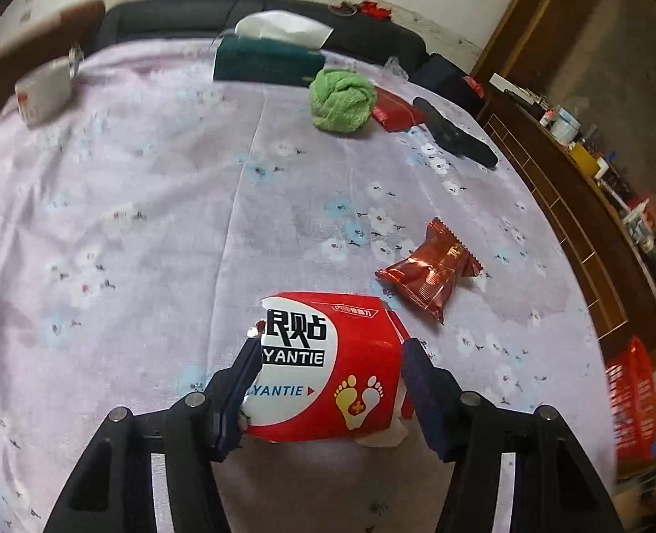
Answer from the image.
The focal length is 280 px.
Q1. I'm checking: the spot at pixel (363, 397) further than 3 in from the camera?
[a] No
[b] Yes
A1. [b] Yes

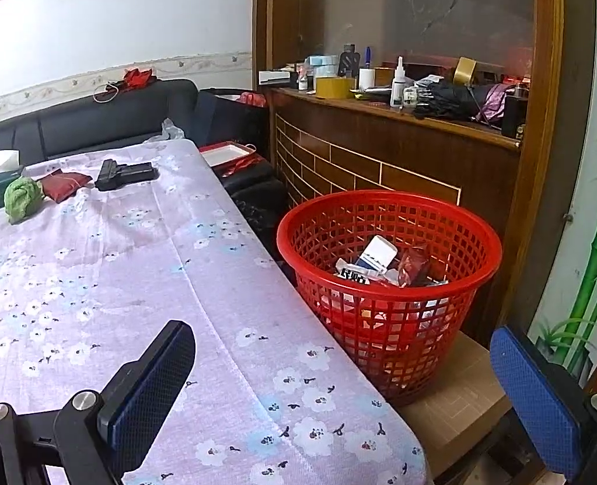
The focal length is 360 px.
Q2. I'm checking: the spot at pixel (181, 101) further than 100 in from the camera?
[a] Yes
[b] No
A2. [b] No

